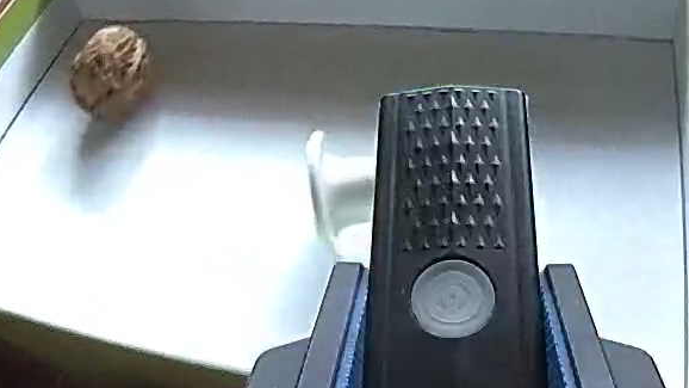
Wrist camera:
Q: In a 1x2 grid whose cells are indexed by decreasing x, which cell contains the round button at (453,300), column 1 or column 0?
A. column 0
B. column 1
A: A
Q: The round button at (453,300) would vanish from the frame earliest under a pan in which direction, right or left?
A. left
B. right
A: A
